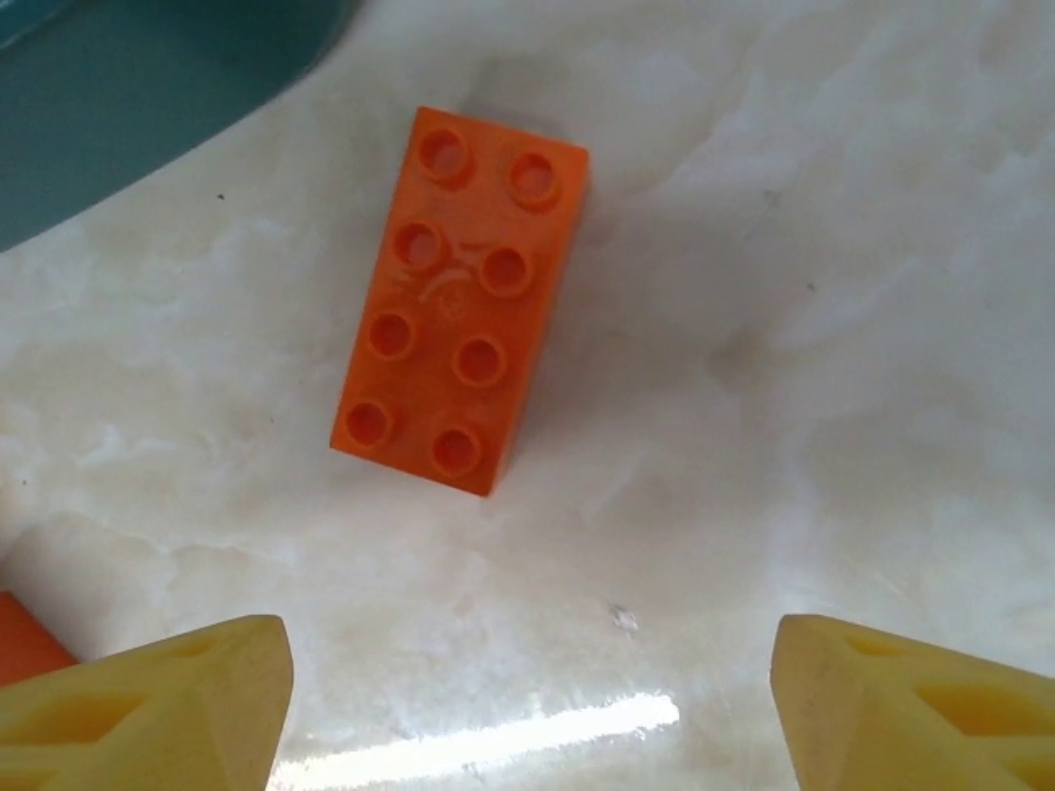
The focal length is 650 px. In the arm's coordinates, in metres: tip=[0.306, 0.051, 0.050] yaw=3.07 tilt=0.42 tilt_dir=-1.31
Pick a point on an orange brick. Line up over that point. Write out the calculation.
Orange brick: pixel (462, 300)
Spot straight below the gripper: (559, 563)
Offset right in the image ≈ -0.015 m
Offset up in the image ≈ 0.052 m
Image right, in the arm's axes = (cos(yaw), sin(yaw)) = (cos(3.07), sin(3.07)) = (-0.997, 0.072)
Image up, in the arm's axes = (-sin(yaw), cos(yaw)) = (-0.072, -0.997)
Move = offset right × image right + offset up × image up = -0.015 × (-0.997, 0.072) + 0.052 × (-0.072, -0.997) = (0.011, -0.053) m
Target = tip + move = (0.306, 0.051) + (0.011, -0.053) = (0.317, -0.002) m
Length of the move = √(0.011² + (-0.053)²) = 0.054 m
Lined up before moving (within 0.02 m)? 0.054 ≥ 0.02, so no
